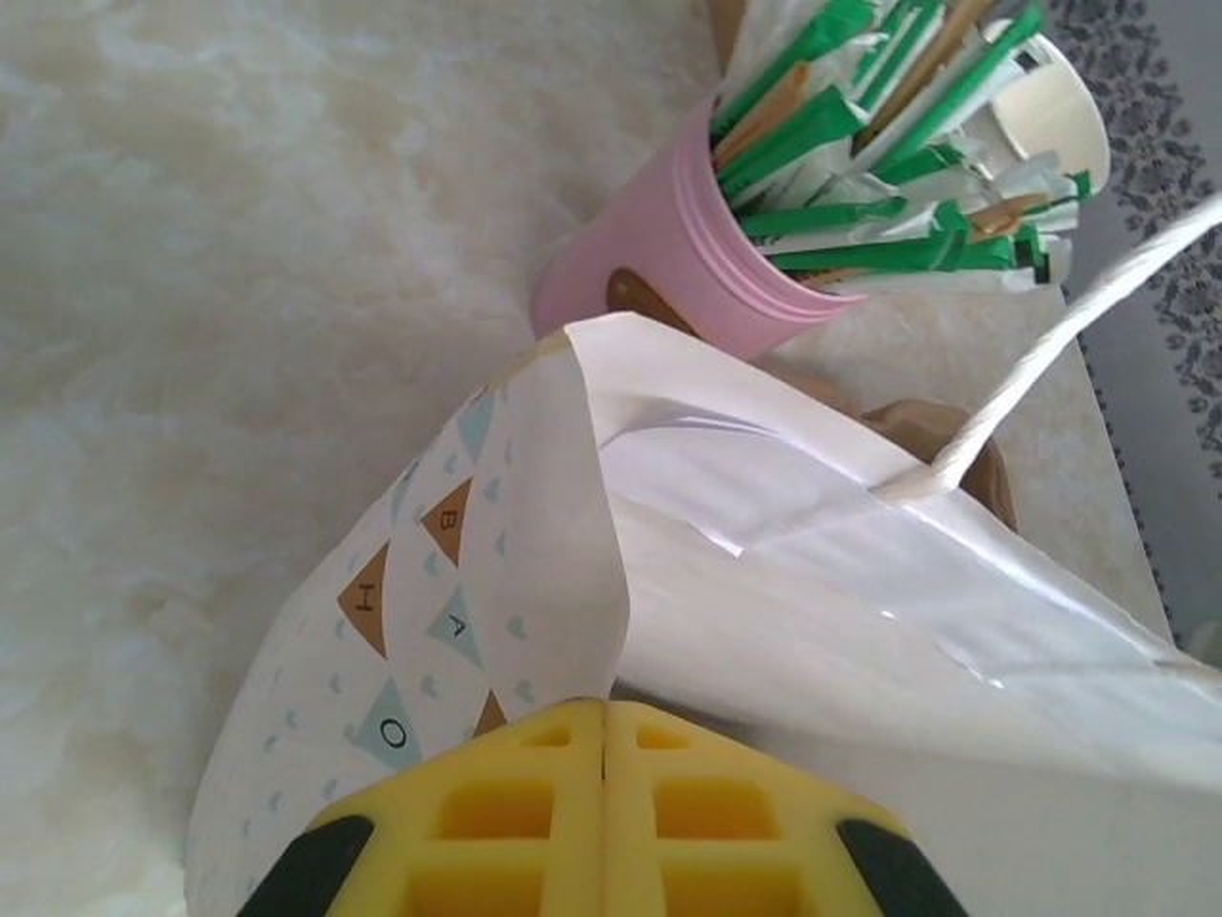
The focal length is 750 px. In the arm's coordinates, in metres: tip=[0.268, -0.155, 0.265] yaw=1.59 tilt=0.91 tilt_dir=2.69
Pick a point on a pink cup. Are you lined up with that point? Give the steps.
Pink cup: at (669, 256)
Going straight down, the gripper lands at: (292, 720)
Gap right in the picture ≈ 0.101 m
Gap up in the picture ≈ 0.177 m
Picture right, in the arm's axes = (cos(yaw), sin(yaw)) = (cos(1.59), sin(1.59)) = (-0.019, 1.000)
Picture up, in the arm's axes = (-sin(yaw), cos(yaw)) = (-1.000, -0.019)
Move = gap right × picture right + gap up × picture up = 0.101 × (-0.019, 1.000) + 0.177 × (-1.000, -0.019) = (-0.179, 0.098) m
Goal = tip + move = (0.268, -0.155) + (-0.179, 0.098) = (0.089, -0.057) m
Distance to move = √((-0.179)² + 0.098²) = 0.204 m
Lined up (within 0.02 m)? 0.204 ≥ 0.02, so no
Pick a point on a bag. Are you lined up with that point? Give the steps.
Bag: at (718, 554)
Going straight down, the gripper lands at: (292, 720)
Gap right in the picture ≈ 0.055 m
Gap up in the picture ≈ 0.038 m
Picture right, in the arm's axes = (cos(yaw), sin(yaw)) = (cos(1.59), sin(1.59)) = (-0.019, 1.000)
Picture up, in the arm's axes = (-sin(yaw), cos(yaw)) = (-1.000, -0.019)
Move = gap right × picture right + gap up × picture up = 0.055 × (-0.019, 1.000) + 0.038 × (-1.000, -0.019) = (-0.039, 0.054) m
Goal = tip + move = (0.268, -0.155) + (-0.039, 0.054) = (0.229, -0.101) m
Distance to move = √((-0.039)² + 0.054²) = 0.067 m
Lined up (within 0.02 m)? 0.067 ≥ 0.02, so no
